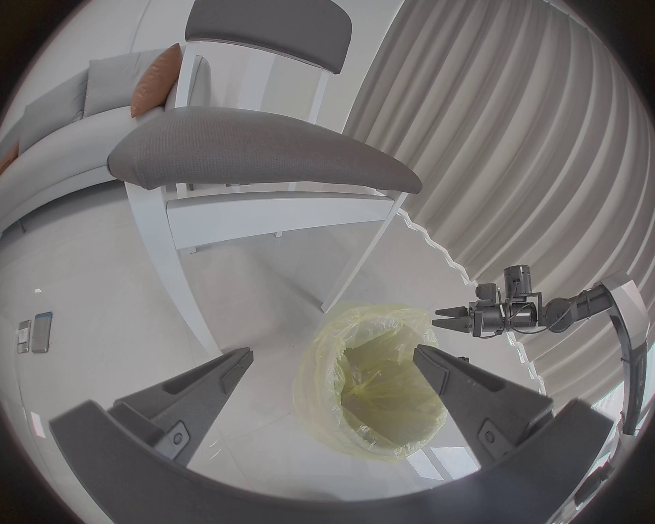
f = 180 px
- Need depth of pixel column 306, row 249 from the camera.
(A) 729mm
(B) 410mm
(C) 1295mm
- (A)
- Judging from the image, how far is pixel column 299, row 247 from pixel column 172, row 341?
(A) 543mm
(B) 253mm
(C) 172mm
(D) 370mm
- (A)
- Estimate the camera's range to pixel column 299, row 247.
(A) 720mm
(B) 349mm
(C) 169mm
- (A)
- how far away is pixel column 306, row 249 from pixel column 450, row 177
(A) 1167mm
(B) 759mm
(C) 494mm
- (A)
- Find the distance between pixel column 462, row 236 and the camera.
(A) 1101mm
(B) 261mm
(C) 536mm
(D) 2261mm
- (A)
